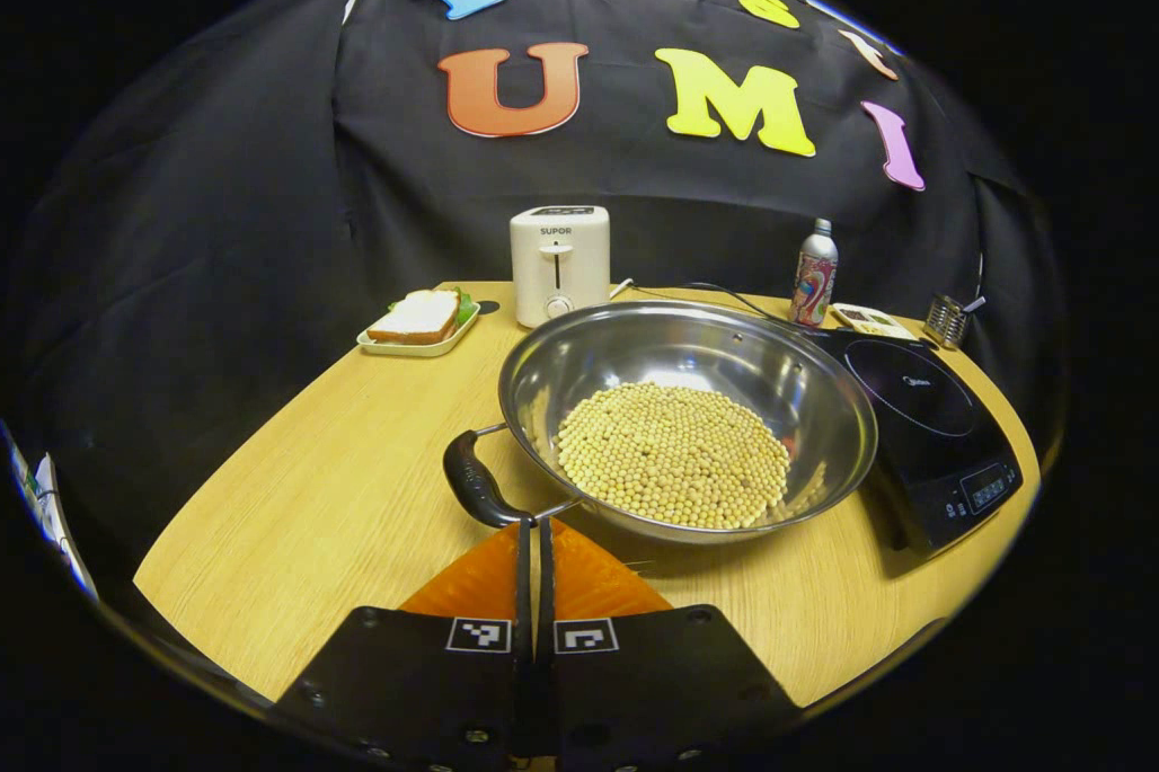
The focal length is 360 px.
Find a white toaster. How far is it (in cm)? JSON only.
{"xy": [560, 232], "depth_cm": 36.8}
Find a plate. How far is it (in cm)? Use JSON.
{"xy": [419, 351], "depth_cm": 39.6}
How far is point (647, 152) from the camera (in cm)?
54.4
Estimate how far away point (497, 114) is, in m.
0.52
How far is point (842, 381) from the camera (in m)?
0.21
